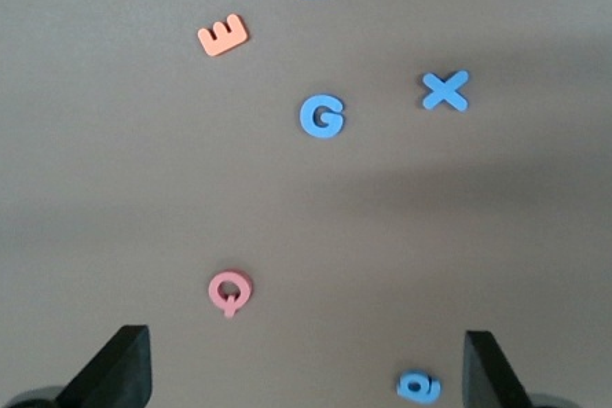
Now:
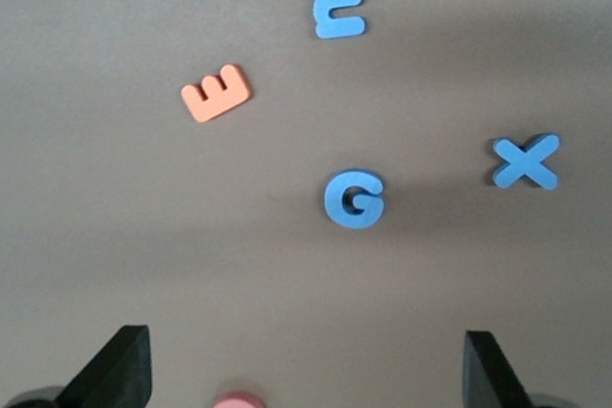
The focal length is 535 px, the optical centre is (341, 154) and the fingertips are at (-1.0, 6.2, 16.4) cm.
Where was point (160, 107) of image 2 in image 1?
[180, 45]
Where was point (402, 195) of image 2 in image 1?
[357, 114]
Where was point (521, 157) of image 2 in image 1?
[442, 86]
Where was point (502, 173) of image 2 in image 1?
[428, 98]
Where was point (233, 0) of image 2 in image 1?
out of view
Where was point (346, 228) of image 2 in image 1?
[316, 137]
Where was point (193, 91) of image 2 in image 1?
[206, 33]
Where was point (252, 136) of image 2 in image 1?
[248, 68]
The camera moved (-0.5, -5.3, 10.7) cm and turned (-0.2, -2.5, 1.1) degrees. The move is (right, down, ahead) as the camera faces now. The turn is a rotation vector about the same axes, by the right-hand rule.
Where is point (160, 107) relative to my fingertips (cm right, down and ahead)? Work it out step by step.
In image 1: (180, 45)
Lens distortion: small
Without the rotation = (180, 45) rotated by (0.2, 2.5, -1.1) degrees = (203, 47)
Shift in y = 47 - 107 = -60 px
Pixels from centre = 47 - 154 = -107 px
Depth = (focal length * move down - pixels from centre * move ahead) / shift = (535 * (-5.3) - (-107) * 10.7) / (-60) = (-2835.5 - (-1144.9)) / (-60) = -1690.6 / (-60) = 28.2 cm
Right of the camera = (x - centre x) * depth / focal length = (160 - 341) * 28.2 / 535 = -9.5 cm
Down from the camera = (y - centre y) * depth / focal length = (107 - 154) * 28.2 / 535 = -2.5 cm
From the fingertips = (right, down, depth) - fingertips = (-9.5, -2.5, 28.2) - (-1.0, 6.2, 16.4) = (-8.5, -8.7, 11.8) cm
Between the fingers? no
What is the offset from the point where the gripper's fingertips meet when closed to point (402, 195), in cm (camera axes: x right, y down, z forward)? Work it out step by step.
In image 1: (357, 114)
Lens distortion: small
Without the rotation = (357, 114) rotated by (0.2, 2.5, -1.1) degrees = (380, 112)
Shift in y = 112 - 195 = -83 px
Pixels from centre = 112 - 154 = -42 px
Depth = (focal length * move down - pixels from centre * move ahead) / shift = (535 * (-5.3) - (-42) * 10.7) / (-83) = (-2835.5 - (-449.4)) / (-83) = -2386.1 / (-83) = 28.7 cm
Right of the camera = (x - centre x) * depth / focal length = (402 - 341) * 28.7 / 535 = 3.3 cm
Down from the camera = (y - centre y) * depth / focal length = (195 - 154) * 28.7 / 535 = 2.2 cm
From the fingertips = (right, down, depth) - fingertips = (3.3, 2.2, 28.7) - (-1.0, 6.2, 16.4) = (4.3, -4.0, 12.3) cm
Between the fingers? no
